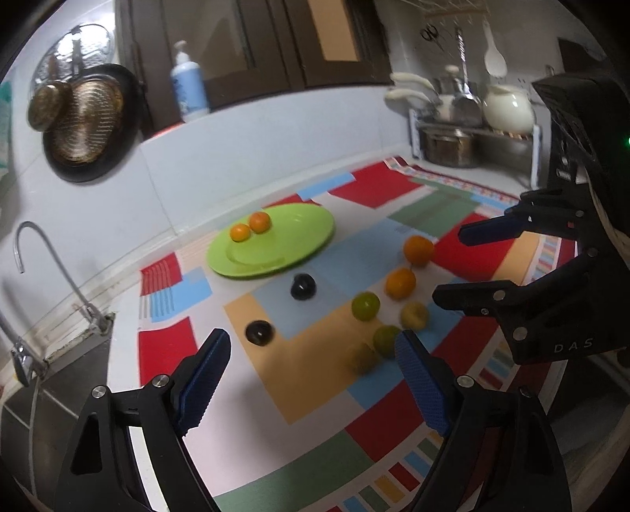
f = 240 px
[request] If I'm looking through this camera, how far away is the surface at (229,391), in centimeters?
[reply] 19.5 centimeters
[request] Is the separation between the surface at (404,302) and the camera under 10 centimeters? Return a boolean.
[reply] False
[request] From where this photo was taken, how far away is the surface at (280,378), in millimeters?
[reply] 200 millimeters
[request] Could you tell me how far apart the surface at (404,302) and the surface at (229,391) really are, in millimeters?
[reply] 197 millimeters
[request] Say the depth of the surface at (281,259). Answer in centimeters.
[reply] 33.8 centimeters
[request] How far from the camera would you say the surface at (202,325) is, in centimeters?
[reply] 27.4 centimeters
